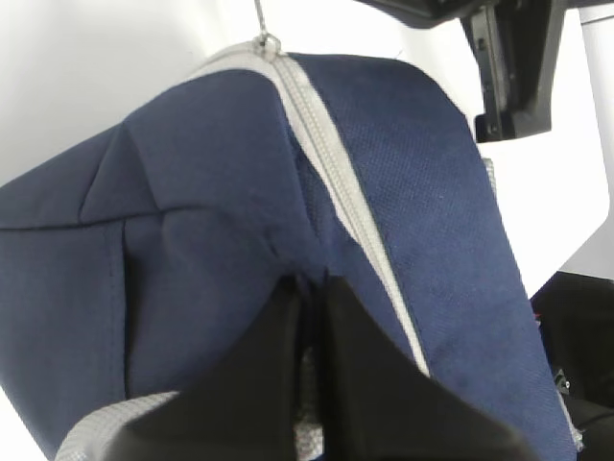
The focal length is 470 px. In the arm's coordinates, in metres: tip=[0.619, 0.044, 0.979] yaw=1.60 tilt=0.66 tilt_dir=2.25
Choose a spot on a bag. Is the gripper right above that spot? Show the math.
Bag: at (310, 167)
Going straight down, the gripper lands at: (134, 272)
Offset right in the image: about -0.002 m
Offset up in the image: about 0.047 m
Image right, in the arm's axes = (cos(yaw), sin(yaw)) = (cos(1.60), sin(1.60)) = (-0.029, 1.000)
Image up, in the arm's axes = (-sin(yaw), cos(yaw)) = (-1.000, -0.029)
Move = offset right * image right + offset up * image up = -0.002 * (-0.029, 1.000) + 0.047 * (-1.000, -0.029) = (-0.047, -0.003) m
Goal = tip + move = (0.619, 0.044) + (-0.047, -0.003) = (0.572, 0.041) m
Distance to move = sqrt((-0.047)^2 + (-0.003)^2) = 0.047 m
Lined up (within 0.02 m)? 0.047 >= 0.02, so no
